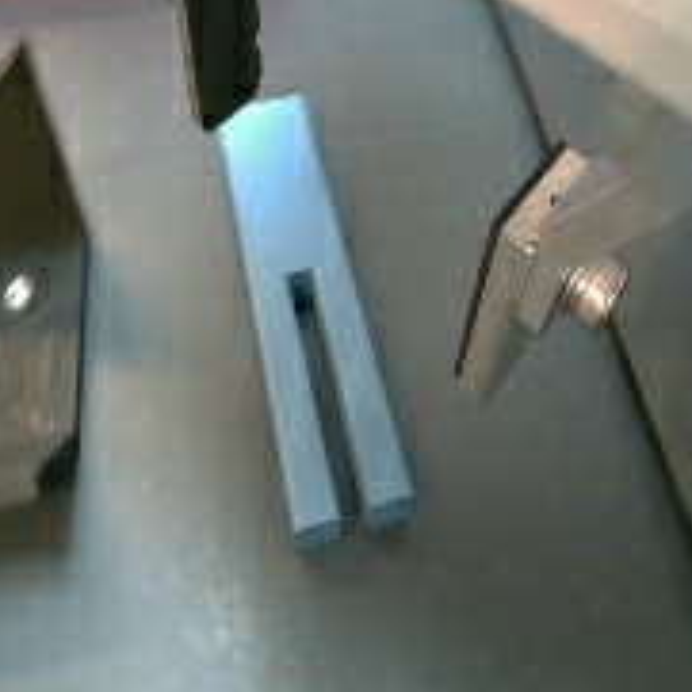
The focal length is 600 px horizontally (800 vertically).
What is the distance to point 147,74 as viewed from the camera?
0.967 ft

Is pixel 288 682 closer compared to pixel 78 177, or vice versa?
pixel 288 682

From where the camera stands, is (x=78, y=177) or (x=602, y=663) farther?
(x=78, y=177)

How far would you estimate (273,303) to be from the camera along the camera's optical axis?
222mm

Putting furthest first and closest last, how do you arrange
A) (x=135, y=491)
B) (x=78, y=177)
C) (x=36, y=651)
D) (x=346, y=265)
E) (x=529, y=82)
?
(x=529, y=82)
(x=78, y=177)
(x=346, y=265)
(x=135, y=491)
(x=36, y=651)

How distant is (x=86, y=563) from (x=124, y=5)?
23.3cm

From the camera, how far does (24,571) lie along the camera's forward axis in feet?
0.628

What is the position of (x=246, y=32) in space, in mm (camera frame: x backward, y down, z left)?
(-154, -62, 26)

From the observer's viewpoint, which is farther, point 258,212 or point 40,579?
point 258,212

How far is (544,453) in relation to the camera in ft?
0.723

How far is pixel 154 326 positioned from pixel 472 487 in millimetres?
129

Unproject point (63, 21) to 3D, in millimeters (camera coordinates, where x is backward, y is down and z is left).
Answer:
(-310, -132, 153)

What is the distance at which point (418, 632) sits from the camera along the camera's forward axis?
0.192 m

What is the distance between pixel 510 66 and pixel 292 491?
0.692ft

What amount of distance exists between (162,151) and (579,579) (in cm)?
21.8

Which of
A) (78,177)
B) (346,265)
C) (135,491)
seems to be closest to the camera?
(135,491)

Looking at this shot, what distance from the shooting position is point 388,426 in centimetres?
20.4

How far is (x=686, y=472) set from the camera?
20.7 centimetres

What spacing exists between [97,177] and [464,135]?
172 mm

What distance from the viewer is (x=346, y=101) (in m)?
0.293

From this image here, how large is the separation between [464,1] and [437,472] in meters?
0.215

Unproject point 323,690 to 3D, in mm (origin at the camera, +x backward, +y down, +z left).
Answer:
(-183, 79, 7)

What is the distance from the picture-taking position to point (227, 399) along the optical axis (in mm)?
222
